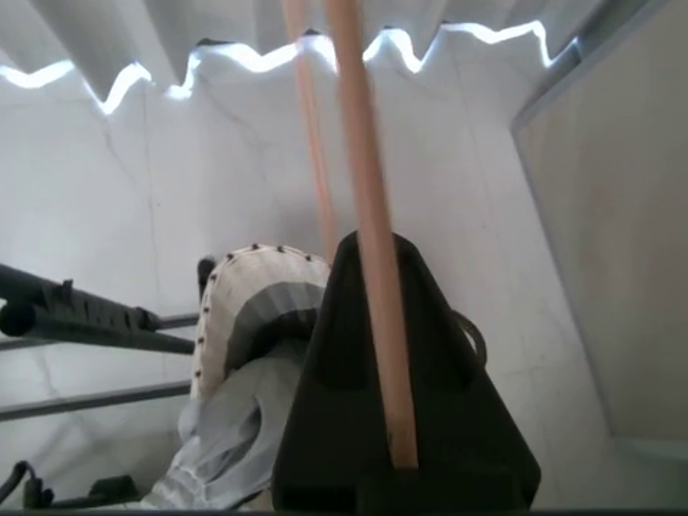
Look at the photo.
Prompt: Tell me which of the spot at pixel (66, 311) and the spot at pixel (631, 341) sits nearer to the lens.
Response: The spot at pixel (66, 311).

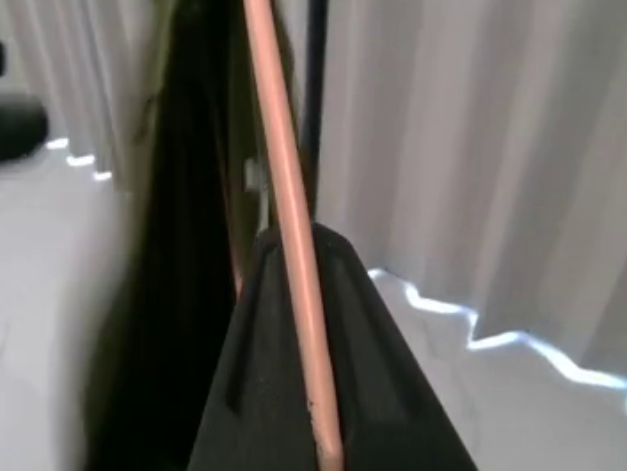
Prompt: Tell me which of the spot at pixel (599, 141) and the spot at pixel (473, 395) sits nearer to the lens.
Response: The spot at pixel (599, 141).

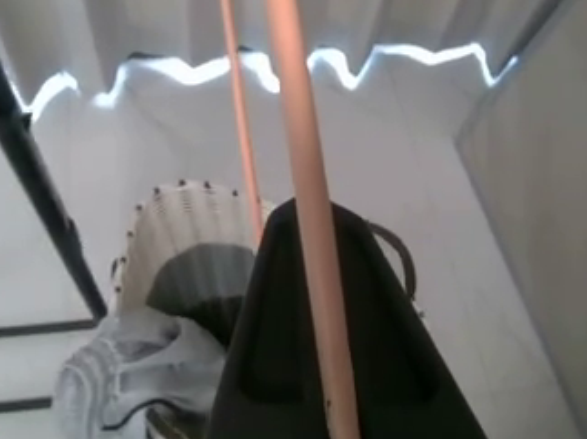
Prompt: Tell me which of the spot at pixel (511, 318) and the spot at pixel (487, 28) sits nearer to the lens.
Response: The spot at pixel (511, 318).

